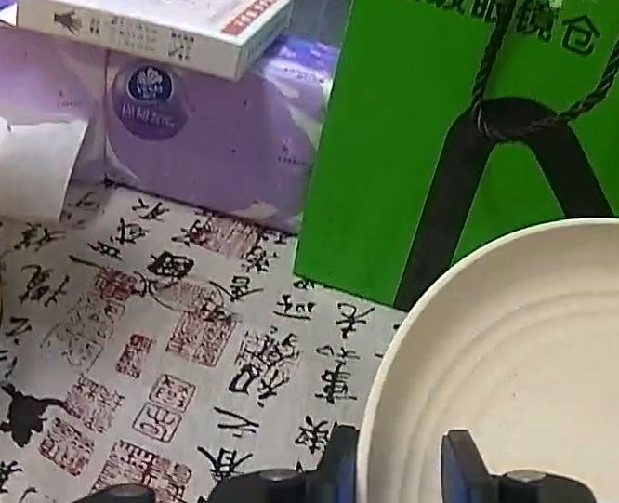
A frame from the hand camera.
**Question:** distance from camera to the green paper bag @ (548, 56)?
**Answer:** 27.7 centimeters

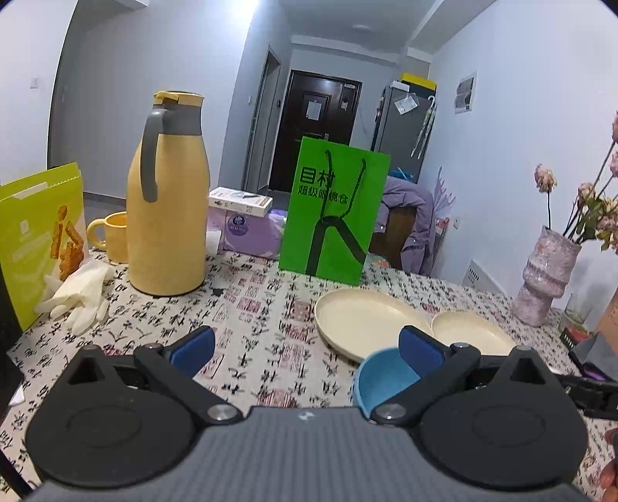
**Question:** distance from camera to the yellow thermos @ (168, 209)?
**Answer:** 36.7 centimeters

